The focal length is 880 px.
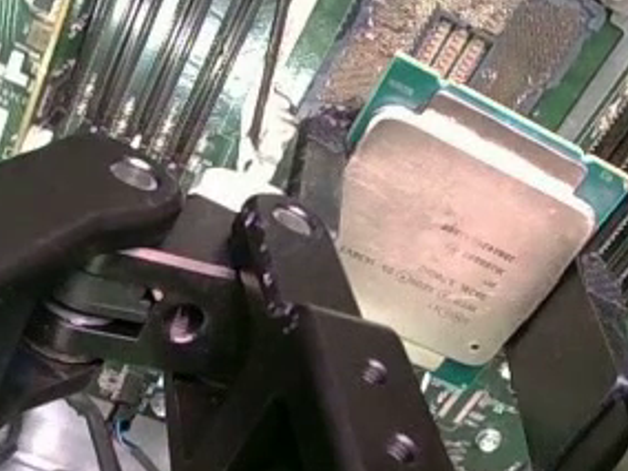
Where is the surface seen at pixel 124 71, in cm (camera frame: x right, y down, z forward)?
(-4.4, -3.8, 21.1)

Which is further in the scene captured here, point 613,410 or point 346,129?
point 346,129

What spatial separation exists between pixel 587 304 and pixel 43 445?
8.74 inches

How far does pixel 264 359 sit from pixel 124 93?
0.132 meters

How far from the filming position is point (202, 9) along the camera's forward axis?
0.203 meters

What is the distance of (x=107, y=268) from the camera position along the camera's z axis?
10.4 cm

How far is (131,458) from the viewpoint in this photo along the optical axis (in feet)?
0.988

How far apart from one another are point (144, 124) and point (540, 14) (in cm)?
9.7

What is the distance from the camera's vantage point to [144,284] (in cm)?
10.6

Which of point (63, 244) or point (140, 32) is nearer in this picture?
point (63, 244)

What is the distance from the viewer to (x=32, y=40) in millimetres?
212

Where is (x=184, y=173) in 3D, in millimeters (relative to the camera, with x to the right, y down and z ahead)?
(-32, -15, 226)

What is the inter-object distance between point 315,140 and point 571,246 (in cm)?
4.7

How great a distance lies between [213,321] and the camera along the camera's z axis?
109mm

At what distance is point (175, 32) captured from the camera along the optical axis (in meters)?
0.206

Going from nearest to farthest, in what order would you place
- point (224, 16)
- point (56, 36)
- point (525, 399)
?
point (525, 399) < point (56, 36) < point (224, 16)

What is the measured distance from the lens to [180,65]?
0.690 ft

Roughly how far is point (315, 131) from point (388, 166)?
0.043ft

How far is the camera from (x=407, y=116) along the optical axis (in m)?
0.138

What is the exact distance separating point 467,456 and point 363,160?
0.162 meters

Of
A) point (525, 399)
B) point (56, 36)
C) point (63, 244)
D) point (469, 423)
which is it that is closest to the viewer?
point (63, 244)

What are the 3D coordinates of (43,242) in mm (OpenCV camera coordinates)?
(-27, 1, 92)

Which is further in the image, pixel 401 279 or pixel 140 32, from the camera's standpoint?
pixel 140 32
